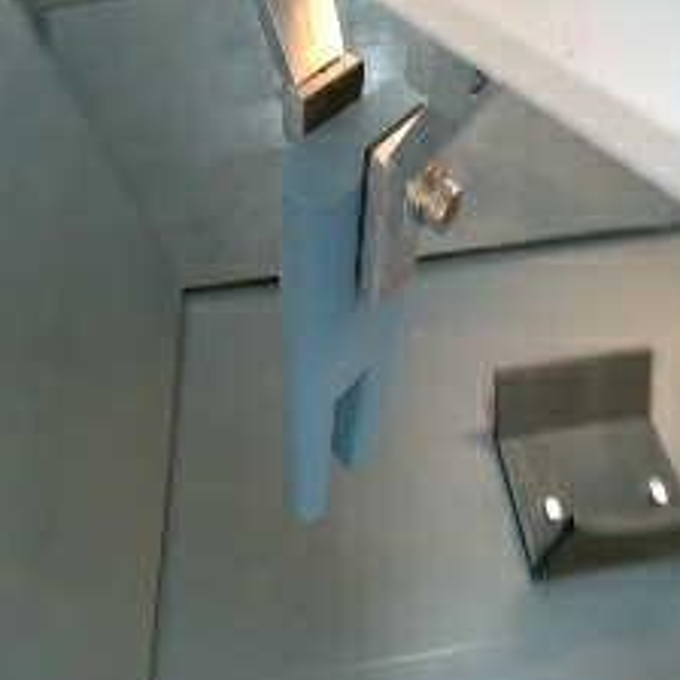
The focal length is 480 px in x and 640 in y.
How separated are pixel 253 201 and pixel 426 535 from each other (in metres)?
0.259

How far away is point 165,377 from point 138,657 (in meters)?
0.156

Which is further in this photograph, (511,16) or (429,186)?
(429,186)

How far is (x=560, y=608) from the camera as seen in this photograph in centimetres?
31.0

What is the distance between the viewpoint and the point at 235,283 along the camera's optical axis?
0.443 m

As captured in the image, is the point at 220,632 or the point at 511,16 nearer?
the point at 511,16

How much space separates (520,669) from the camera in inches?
11.58

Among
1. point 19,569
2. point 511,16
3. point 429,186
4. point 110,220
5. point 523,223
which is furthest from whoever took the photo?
point 523,223

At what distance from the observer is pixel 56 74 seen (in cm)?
40.3

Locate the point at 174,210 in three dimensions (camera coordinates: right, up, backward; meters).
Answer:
(-0.150, 0.088, -0.425)

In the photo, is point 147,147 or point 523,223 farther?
point 523,223

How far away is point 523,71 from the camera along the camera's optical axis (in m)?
0.071

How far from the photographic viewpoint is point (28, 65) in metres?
0.382

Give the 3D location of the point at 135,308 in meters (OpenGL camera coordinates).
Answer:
(-0.166, 0.020, -0.379)

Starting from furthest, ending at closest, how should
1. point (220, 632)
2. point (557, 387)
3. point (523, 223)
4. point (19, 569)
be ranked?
point (523, 223), point (557, 387), point (220, 632), point (19, 569)

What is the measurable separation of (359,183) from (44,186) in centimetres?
33.2

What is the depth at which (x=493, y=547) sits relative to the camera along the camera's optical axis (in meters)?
0.329

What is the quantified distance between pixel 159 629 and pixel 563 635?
259 millimetres

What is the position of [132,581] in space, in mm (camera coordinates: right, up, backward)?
(-134, -116, -299)

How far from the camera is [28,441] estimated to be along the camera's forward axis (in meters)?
0.278

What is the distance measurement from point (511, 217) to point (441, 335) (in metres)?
0.115

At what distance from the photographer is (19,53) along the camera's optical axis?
0.380 metres

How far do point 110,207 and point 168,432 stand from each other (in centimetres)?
15.6
